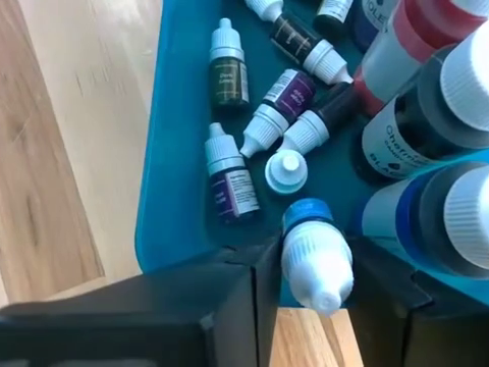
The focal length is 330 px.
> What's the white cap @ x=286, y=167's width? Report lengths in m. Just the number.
0.017
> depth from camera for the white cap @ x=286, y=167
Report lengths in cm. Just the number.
13.0
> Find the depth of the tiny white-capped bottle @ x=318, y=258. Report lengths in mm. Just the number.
80
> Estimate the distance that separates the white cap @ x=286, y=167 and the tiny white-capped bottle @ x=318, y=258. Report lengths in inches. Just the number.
2.2
